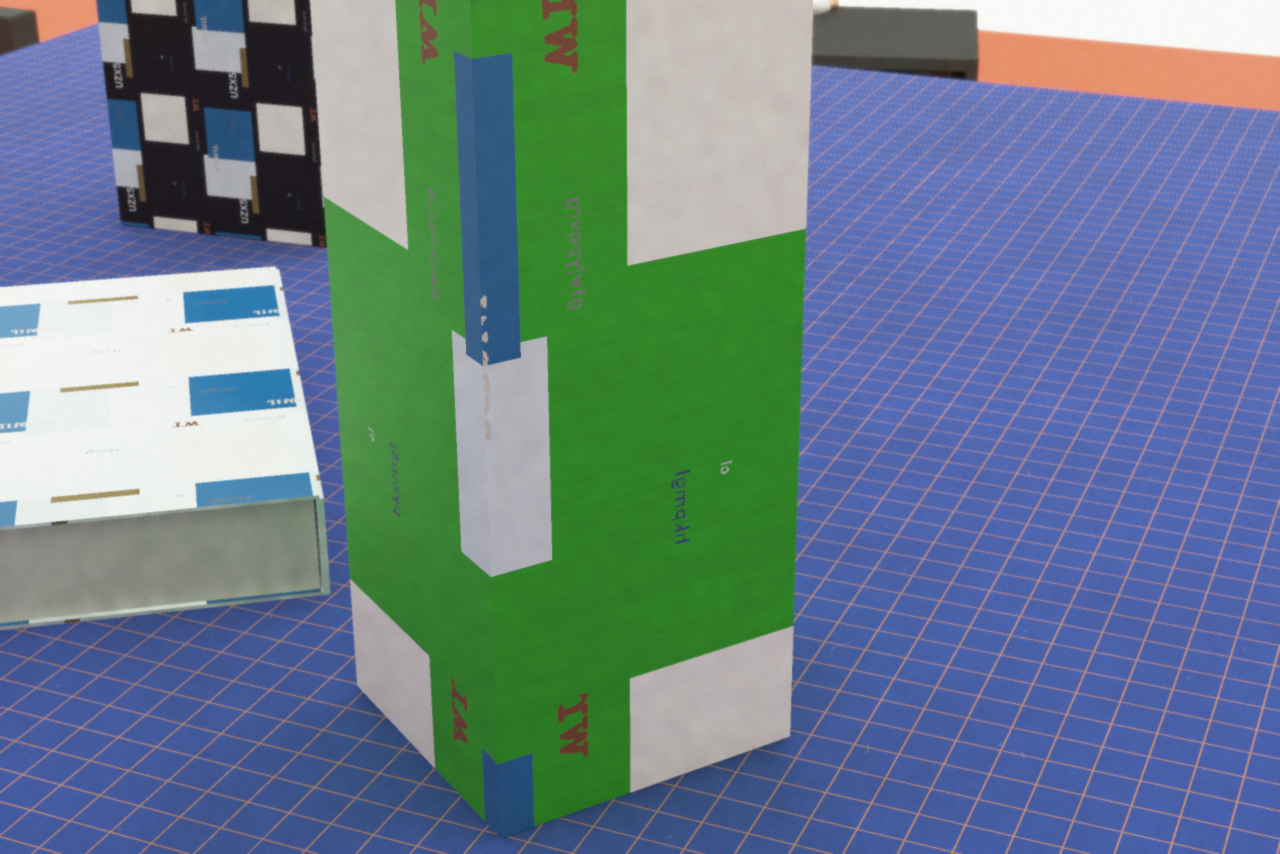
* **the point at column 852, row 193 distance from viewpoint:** 33.8 inches
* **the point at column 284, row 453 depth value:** 21.6 inches
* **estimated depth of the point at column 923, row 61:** 85.1 inches
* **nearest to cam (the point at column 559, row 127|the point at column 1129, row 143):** the point at column 559, row 127
